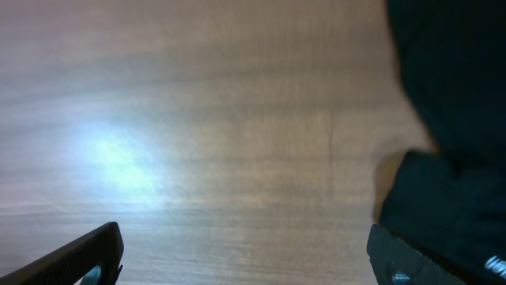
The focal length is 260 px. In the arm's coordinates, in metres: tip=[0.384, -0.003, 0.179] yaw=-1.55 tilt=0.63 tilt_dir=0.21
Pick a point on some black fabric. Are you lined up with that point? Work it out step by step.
Black fabric: pixel (443, 210)
Where the gripper would land if lowered straight down: (275, 206)
Offset right in the image ≈ 0.165 m
Offset up in the image ≈ -0.002 m
Image right, in the arm's axes = (cos(yaw), sin(yaw)) = (cos(-1.55), sin(-1.55)) = (0.021, -1.000)
Image up, in the arm's axes = (-sin(yaw), cos(yaw)) = (1.000, 0.021)
Move = offset right × image right + offset up × image up = 0.165 × (0.021, -1.000) + (-0.002) × (1.000, 0.021) = (0.001, -0.165) m
New position = tip + move = (0.384, -0.003) + (0.001, -0.165) = (0.385, -0.168) m
Distance to move = √(0.001² + (-0.165)²) = 0.165 m
Lined up (within 0.02 m)? 0.165 ≥ 0.02, so no
